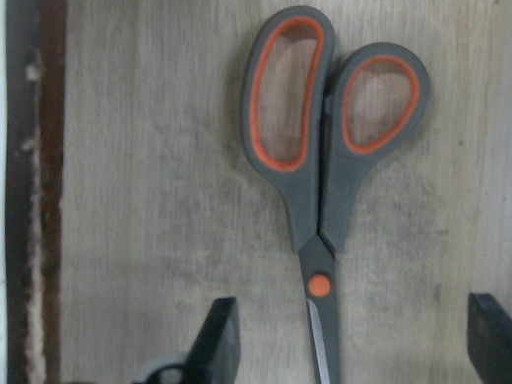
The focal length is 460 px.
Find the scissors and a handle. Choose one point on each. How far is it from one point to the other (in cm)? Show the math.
Scissors: at (318, 181), depth ≈ 19.6 cm
Handle: at (293, 176), depth ≈ 19.4 cm
Offset across the image ≈ 1.1 cm
Depth offset = 19.6 − 19.4 = 0.2 cm
Total distance = √(offset across the image² + depth offset²) = √(1.1² + 0.2²) = 1.1 cm
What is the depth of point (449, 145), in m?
0.205
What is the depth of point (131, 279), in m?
0.207
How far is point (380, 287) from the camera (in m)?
0.213
